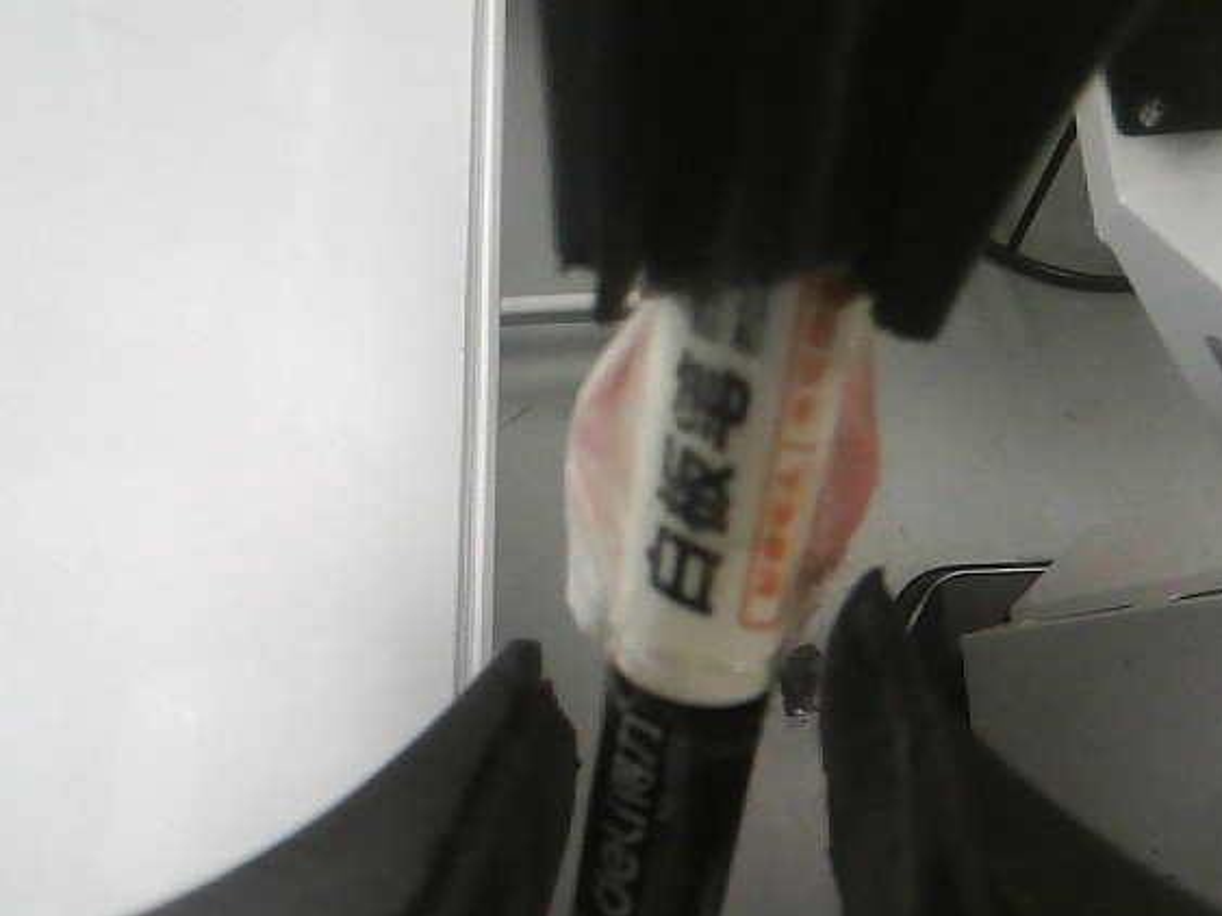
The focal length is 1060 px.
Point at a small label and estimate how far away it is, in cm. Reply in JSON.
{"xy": [673, 769], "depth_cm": 9.8}
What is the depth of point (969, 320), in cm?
125.3
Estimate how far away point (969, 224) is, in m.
0.075
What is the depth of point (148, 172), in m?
0.329
